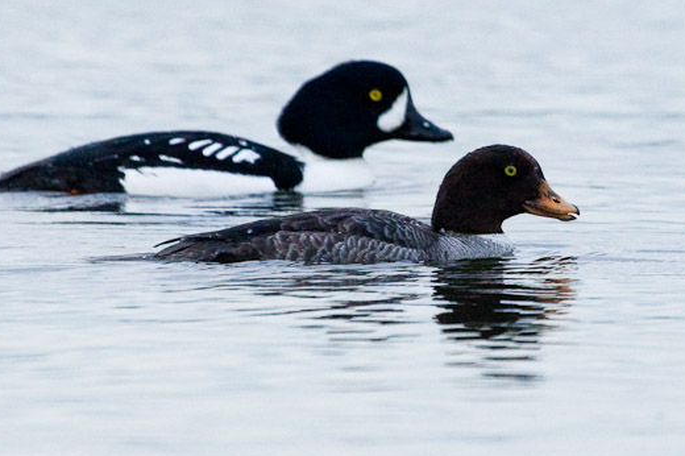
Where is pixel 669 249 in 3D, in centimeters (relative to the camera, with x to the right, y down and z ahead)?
(199, 13, 1227)

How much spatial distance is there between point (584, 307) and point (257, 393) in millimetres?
2604

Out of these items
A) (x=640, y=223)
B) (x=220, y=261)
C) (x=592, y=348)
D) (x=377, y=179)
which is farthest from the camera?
(x=377, y=179)

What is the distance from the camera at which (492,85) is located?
21.3m

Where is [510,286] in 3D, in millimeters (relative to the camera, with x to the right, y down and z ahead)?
(917, 320, 11021)

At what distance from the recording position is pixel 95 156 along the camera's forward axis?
15.3 m

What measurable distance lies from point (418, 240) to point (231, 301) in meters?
1.88

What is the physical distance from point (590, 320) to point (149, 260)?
9.53ft

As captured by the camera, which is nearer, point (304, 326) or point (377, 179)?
point (304, 326)

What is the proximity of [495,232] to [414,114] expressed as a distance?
4.47m

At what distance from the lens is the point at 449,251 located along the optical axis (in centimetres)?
1193

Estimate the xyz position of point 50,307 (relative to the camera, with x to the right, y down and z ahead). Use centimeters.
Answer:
(-144, 39, 1000)

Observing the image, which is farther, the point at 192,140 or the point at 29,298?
the point at 192,140

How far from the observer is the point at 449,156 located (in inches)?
713

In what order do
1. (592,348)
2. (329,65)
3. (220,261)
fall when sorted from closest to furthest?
(592,348) < (220,261) < (329,65)

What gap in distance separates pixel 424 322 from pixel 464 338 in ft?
1.45

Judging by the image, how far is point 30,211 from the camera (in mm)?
14152

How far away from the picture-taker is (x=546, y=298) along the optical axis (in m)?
10.5

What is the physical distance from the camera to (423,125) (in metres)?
16.6

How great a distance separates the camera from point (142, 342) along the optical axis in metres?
9.11

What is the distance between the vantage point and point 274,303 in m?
10.1

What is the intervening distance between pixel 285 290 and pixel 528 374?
2355 millimetres

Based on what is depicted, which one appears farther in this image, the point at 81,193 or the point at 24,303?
the point at 81,193
